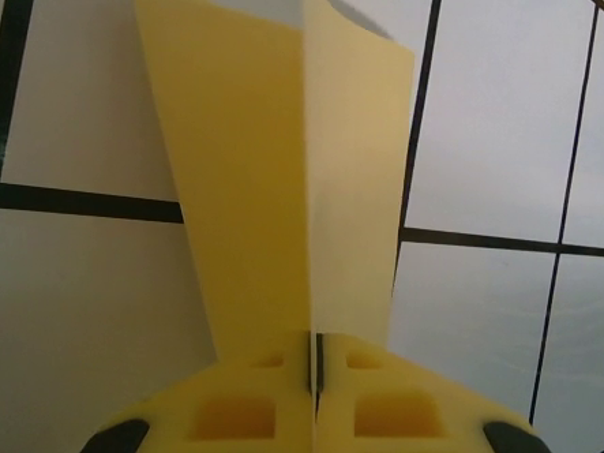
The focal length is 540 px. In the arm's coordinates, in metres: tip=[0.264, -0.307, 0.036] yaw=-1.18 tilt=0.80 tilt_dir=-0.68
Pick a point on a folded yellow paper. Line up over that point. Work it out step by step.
Folded yellow paper: at (270, 149)
Spot straight below the gripper: (233, 317)
Gap right in the picture ≈ 0.009 m
Gap up in the picture ≈ 0.034 m
Picture right, in the arm's axes = (cos(yaw), sin(yaw)) = (cos(-1.18), sin(-1.18)) = (0.381, -0.925)
Picture up, in the arm's axes = (-sin(yaw), cos(yaw)) = (0.925, 0.381)
Move = gap right × picture right + gap up × picture up = 0.009 × (0.381, -0.925) + 0.034 × (0.925, 0.381) = (0.035, 0.005) m
Target = tip + move = (0.264, -0.307) + (0.035, 0.005) = (0.299, -0.302) m
Length of the move = √(0.035² + 0.005²) = 0.035 m
Lined up before moving (within 0.02 m)? 0.035 ≥ 0.02, so no
